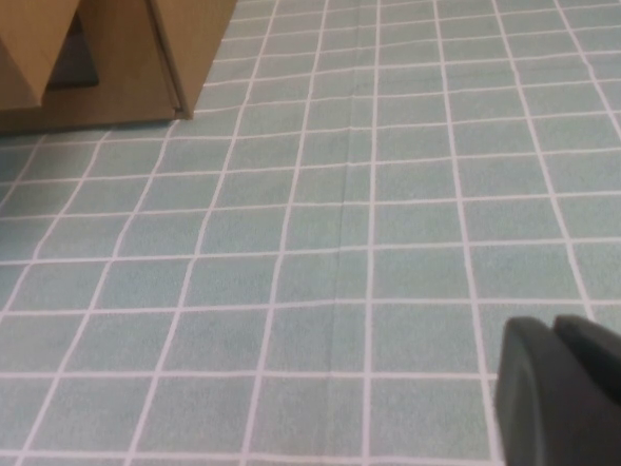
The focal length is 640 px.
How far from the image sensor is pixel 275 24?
20.46 inches

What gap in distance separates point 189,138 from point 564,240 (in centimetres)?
22.8

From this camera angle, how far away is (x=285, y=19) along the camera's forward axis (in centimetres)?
52.5

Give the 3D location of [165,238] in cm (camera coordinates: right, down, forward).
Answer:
(-7.5, 0.3, 32.8)

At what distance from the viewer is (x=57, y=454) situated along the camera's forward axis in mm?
236

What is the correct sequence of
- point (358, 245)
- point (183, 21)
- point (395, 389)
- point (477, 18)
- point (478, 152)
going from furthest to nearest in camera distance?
point (477, 18), point (183, 21), point (478, 152), point (358, 245), point (395, 389)

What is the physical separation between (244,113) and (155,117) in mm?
57

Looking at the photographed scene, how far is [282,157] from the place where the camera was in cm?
37.3

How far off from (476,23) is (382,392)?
1.087ft

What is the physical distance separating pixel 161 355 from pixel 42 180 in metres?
0.173

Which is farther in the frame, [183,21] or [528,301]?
[183,21]

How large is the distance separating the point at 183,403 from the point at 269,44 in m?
0.323

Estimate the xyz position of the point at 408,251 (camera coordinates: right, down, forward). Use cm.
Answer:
(4.6, 0.9, 30.0)

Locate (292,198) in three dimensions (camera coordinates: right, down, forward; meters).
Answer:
(-0.010, -0.018, 0.341)

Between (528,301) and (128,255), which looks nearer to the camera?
(528,301)

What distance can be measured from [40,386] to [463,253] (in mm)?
192

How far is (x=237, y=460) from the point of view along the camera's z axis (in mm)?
226

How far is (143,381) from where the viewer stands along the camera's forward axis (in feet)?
0.848

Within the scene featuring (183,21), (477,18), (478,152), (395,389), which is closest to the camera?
(395,389)

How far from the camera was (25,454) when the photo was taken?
0.781ft

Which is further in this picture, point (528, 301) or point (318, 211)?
point (318, 211)

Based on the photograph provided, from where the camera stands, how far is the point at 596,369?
8.4cm

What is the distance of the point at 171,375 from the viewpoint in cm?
25.9
